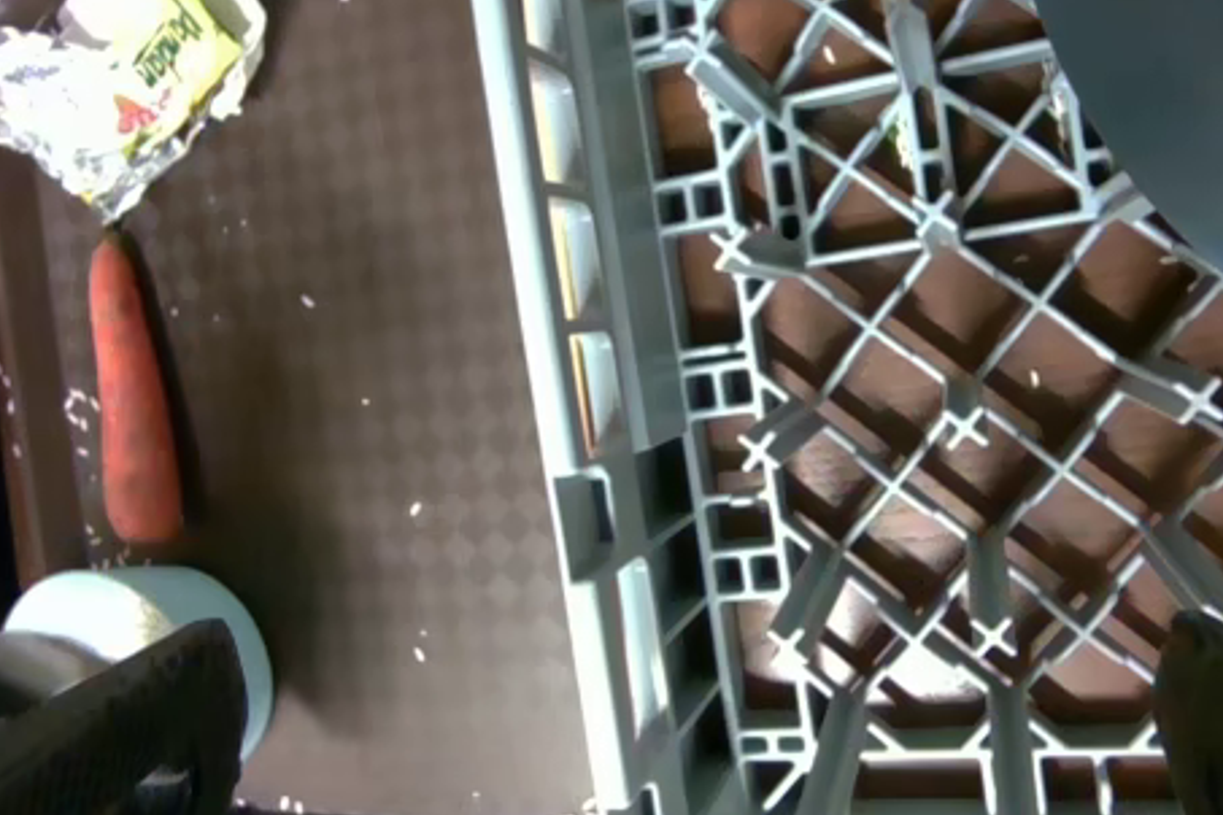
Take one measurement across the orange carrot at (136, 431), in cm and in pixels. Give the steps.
True size ≈ 13.6 cm
Edge pixels: (121, 240), (146, 541)
Size in pixels = √((146 - 121)² + (541 - 240)²) = 302 px
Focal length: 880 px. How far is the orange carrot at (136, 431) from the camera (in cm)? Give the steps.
Distance from the camera = focal length · true size / size in pixels = 880 · 13.6 / 302 = 39.6 cm
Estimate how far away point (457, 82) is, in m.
0.35
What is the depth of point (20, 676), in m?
0.27
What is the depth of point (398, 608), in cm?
37.4
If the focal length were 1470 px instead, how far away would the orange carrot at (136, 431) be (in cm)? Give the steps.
Distance from the camera = focal length · true size / size in pixels = 1470 · 13.6 / 302 = 66.2 cm
